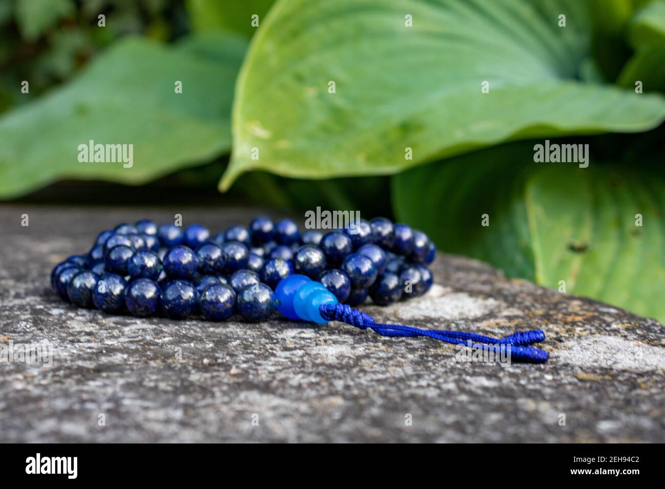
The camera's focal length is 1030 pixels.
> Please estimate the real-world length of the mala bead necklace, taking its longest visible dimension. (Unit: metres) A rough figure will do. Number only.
0.12
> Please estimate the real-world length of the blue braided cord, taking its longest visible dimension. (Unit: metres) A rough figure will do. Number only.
0.05
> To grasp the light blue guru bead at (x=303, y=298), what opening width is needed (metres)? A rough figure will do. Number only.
0.01
